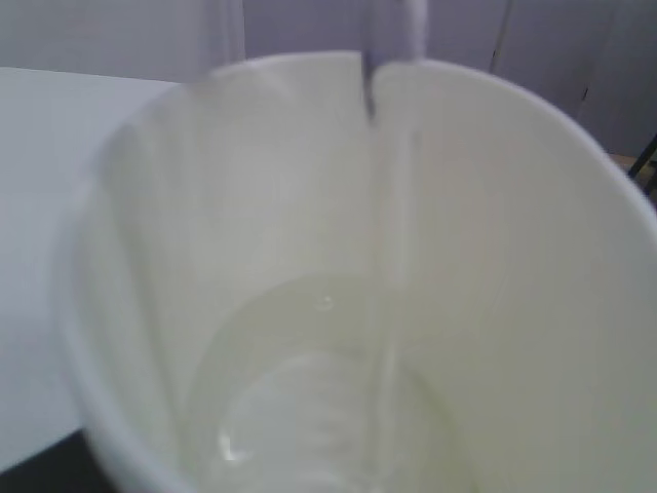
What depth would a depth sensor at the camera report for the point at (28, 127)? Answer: 46.3 centimetres
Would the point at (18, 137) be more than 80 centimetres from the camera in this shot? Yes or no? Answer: No
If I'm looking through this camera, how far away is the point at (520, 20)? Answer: 132.2 centimetres
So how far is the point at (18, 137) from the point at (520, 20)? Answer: 125.3 centimetres
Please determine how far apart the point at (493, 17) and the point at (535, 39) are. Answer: 14.2 centimetres
